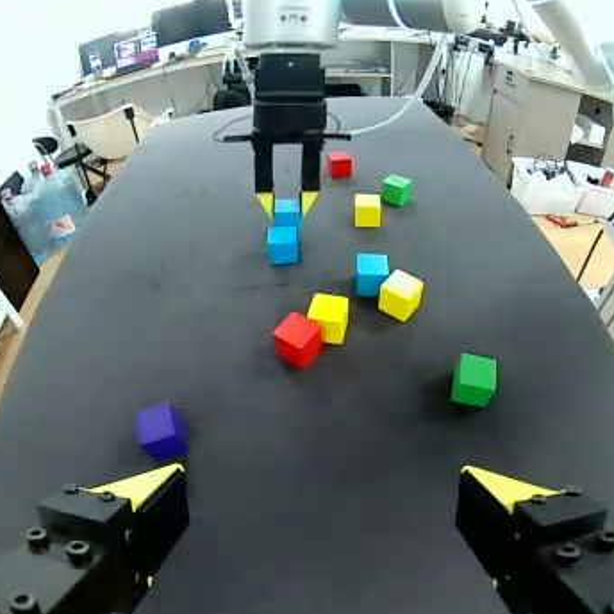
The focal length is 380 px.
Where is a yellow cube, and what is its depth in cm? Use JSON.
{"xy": [400, 295], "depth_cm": 32.9}
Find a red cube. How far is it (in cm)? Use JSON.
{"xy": [297, 336], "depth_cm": 30.6}
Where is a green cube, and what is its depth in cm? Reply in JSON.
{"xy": [475, 375], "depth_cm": 27.4}
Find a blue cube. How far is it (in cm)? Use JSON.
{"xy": [372, 268], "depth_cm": 35.3}
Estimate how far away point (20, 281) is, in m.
1.47
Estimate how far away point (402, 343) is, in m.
0.33
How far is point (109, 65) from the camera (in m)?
1.90
